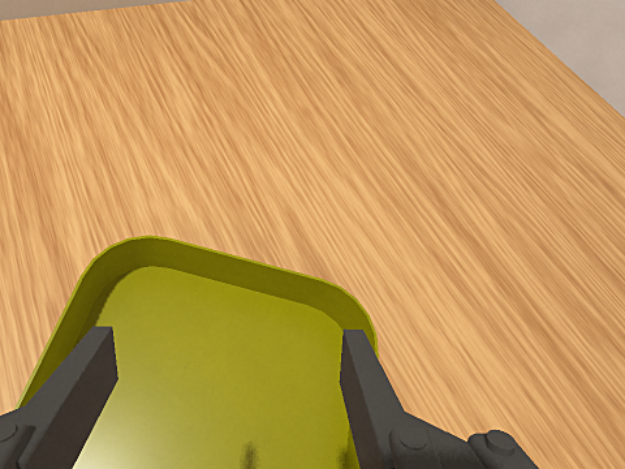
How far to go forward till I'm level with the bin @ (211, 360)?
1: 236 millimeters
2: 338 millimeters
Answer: 1
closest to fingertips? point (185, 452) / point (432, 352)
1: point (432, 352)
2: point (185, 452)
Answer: 2
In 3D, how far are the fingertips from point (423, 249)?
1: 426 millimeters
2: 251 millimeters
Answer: 1
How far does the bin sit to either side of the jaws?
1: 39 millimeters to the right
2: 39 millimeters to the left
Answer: 2
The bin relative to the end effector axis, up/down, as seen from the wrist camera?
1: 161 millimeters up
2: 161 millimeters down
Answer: 2
